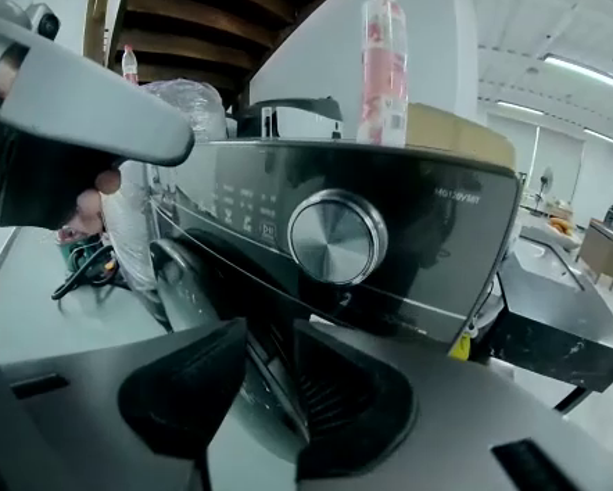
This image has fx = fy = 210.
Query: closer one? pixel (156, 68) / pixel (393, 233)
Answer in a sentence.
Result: Between pixel (156, 68) and pixel (393, 233), the lens is nearest to pixel (393, 233).
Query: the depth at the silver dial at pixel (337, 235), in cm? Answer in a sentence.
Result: Along the camera's viewing axis, the silver dial at pixel (337, 235) is 13.3 cm out.
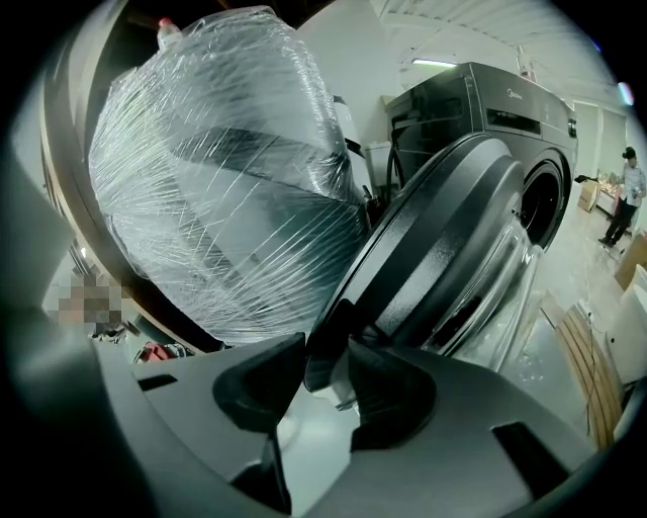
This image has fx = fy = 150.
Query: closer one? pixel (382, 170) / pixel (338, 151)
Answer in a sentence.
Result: Between pixel (382, 170) and pixel (338, 151), the lens is nearest to pixel (338, 151).
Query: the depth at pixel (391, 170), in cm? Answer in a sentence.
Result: Along the camera's viewing axis, pixel (391, 170) is 66.5 cm out.
